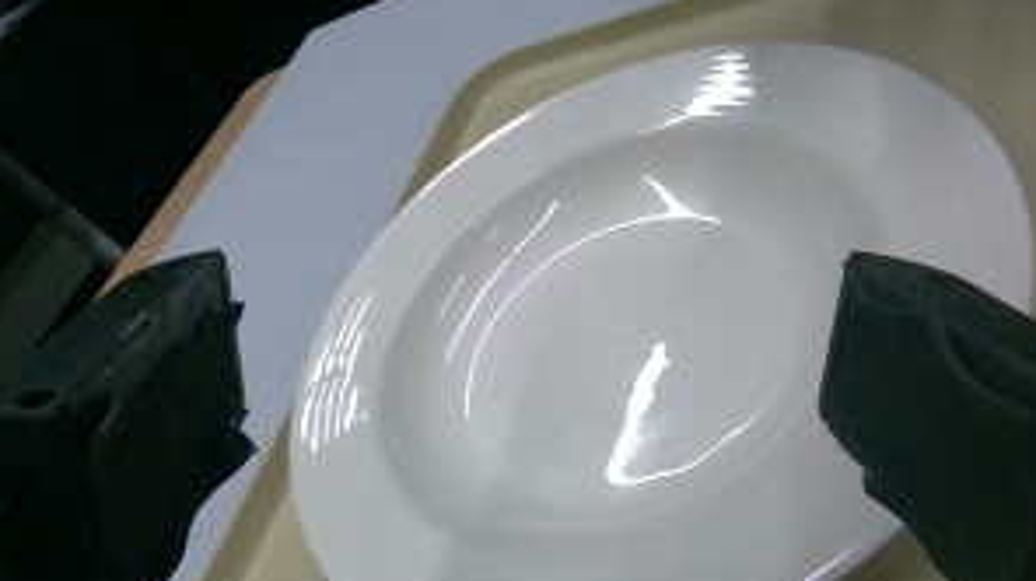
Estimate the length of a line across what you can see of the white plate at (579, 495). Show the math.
Actual span ≈ 19.6 cm
Edges: (329, 580), (993, 138)
Apparent span = √((993 − 329)² + (580 − 138)²) = 798 px
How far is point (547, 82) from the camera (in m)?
0.373
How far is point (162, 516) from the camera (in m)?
0.082
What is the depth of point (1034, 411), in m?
0.068
